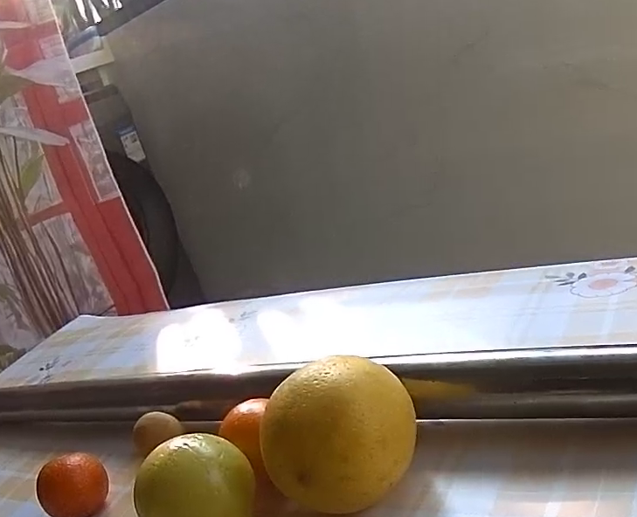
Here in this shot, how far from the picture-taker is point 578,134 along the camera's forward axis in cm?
125.7

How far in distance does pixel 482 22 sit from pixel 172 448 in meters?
1.245

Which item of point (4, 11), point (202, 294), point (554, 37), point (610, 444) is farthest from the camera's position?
point (202, 294)

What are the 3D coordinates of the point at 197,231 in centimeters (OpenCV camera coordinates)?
(-34.7, -8.4, 186.0)

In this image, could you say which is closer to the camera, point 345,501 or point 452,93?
point 345,501

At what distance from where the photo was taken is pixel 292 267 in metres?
1.745

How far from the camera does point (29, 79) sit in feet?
3.311

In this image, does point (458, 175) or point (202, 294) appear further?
point (202, 294)

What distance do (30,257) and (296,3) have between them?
0.846m

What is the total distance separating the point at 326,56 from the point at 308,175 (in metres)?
0.306

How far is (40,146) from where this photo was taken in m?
1.024

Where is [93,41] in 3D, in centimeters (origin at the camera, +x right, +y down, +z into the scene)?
(-65.1, -65.3, 174.9)

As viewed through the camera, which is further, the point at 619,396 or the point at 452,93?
the point at 452,93

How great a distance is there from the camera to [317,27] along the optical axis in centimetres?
146.1

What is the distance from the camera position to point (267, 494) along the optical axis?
0.256 meters

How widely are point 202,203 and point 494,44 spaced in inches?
35.60

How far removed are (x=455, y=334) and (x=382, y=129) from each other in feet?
3.875

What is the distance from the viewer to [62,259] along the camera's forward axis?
1.041 m

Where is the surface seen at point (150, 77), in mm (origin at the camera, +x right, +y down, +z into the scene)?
(-469, -519, 1740)

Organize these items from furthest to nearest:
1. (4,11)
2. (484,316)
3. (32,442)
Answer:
(4,11), (32,442), (484,316)

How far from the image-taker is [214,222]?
5.948 ft

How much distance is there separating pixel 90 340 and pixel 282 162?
1.085 meters

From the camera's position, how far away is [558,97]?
1253 millimetres
